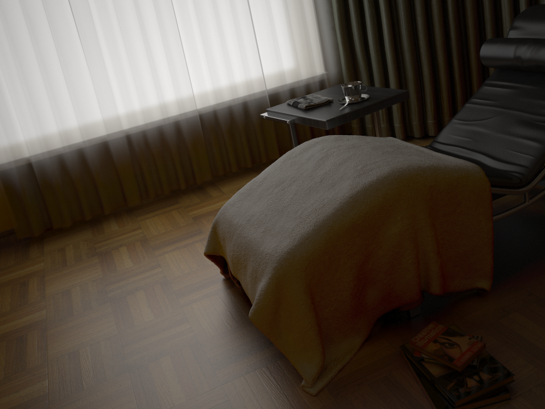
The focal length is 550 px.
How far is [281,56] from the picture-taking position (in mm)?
3399

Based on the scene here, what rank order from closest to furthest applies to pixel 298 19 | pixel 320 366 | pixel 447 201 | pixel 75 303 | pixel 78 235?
pixel 320 366
pixel 447 201
pixel 75 303
pixel 78 235
pixel 298 19

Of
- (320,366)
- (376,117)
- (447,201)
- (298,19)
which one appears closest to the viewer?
(320,366)

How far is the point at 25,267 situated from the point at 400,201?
2.05 metres

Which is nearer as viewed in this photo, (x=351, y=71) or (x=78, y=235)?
(x=78, y=235)

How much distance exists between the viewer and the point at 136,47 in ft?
10.0

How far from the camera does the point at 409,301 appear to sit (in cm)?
182

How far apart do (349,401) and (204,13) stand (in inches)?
91.6

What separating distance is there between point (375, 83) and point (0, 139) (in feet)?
7.22

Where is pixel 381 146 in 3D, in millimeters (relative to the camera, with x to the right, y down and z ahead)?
(407, -218, 2060)

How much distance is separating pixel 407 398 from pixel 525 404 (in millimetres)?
298

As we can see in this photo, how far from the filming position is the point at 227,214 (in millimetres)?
2077

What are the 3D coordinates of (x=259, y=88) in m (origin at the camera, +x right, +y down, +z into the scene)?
(-0.08, -0.72, 3.40)

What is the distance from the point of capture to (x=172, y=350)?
1993mm

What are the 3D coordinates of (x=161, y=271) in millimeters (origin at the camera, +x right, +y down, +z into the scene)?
(-503, 299, 2553)

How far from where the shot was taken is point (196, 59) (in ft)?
10.5

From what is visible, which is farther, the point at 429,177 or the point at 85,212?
the point at 85,212

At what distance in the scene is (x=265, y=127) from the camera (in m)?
3.49

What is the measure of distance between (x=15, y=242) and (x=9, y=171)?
0.45 m

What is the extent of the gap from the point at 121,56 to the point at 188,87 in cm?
42

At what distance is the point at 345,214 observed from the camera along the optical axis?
169 cm

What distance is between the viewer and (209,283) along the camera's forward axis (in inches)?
93.2

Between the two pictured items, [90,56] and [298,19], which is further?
[298,19]
